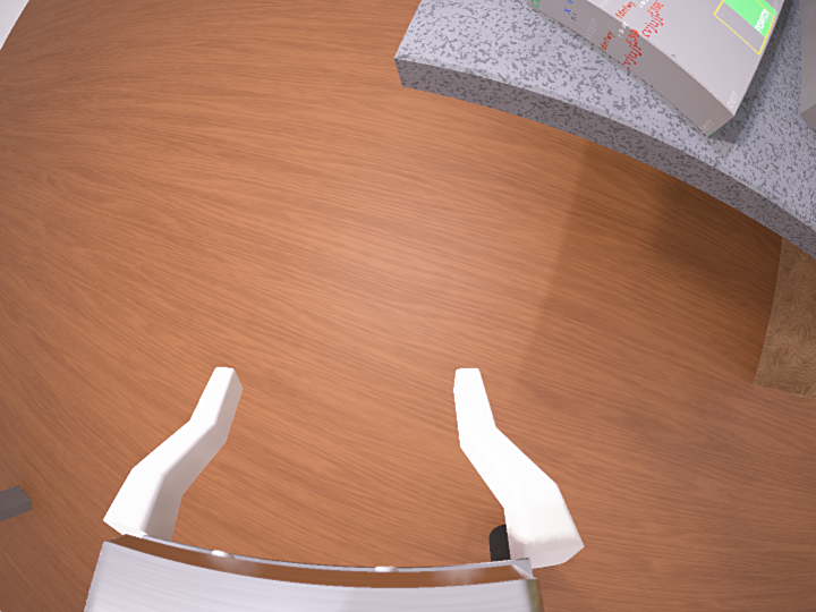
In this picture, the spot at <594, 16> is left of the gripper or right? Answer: Right, as far as I can tell.
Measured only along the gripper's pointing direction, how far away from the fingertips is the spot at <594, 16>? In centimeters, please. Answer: 8.9 cm forward.
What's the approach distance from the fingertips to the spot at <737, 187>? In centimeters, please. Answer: 5.5 cm in the pointing direction.
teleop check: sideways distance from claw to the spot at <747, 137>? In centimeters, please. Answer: Estimate: 19.1 cm to the right.
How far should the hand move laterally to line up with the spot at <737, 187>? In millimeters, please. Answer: From here, 183 mm to the right.
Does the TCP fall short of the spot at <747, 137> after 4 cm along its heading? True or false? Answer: true
